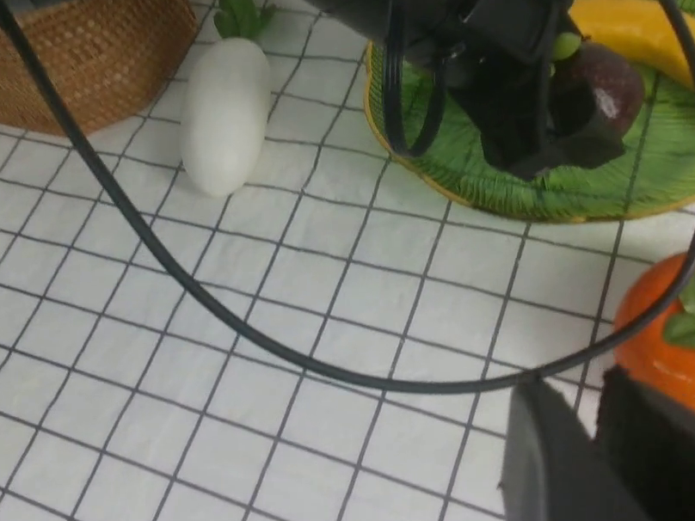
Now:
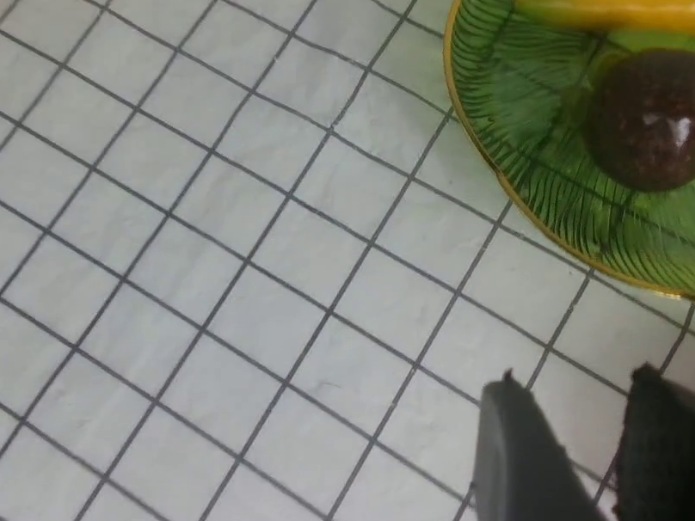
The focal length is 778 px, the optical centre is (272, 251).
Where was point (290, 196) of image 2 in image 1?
[280, 244]
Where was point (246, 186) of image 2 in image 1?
[245, 246]
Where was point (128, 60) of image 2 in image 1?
[144, 185]
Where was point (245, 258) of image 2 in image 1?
[254, 295]
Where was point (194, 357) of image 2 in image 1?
[227, 373]
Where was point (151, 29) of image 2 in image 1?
[157, 161]
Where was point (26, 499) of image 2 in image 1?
[113, 512]
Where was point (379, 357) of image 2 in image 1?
[373, 337]
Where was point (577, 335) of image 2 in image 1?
[527, 284]
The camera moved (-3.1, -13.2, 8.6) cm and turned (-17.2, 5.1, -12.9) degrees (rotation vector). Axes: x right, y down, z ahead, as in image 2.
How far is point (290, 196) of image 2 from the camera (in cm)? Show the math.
In image 1: (280, 244)
Lens distortion: small
Without the rotation = (280, 244) rotated by (17.2, -5.1, 12.9) degrees = (238, -2)
Disparity in y = -2 − 196 = -198 px
Pixels from centre = -2 − 251 = -253 px
Depth = (focal length × move down − pixels from centre × move ahead) / disparity = (778 × (-13.2) − (-253) × 8.6) / (-198) = (-10269.6 − (-2175.8)) / (-198) = -8093.8 / (-198) = 40.9 cm
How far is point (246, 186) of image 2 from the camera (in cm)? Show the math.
In image 1: (245, 246)
Lens distortion: small
Without the rotation = (245, 246) rotated by (17.2, -5.1, 12.9) degrees = (202, -9)
Disparity in y = -9 − 186 = -195 px
Pixels from centre = -9 − 251 = -260 px
Depth = (focal length × move down − pixels from centre × move ahead) / disparity = (778 × (-13.2) − (-260) × 8.6) / (-195) = (-10269.6 − (-2236)) / (-195) = -8033.6 / (-195) = 41.2 cm
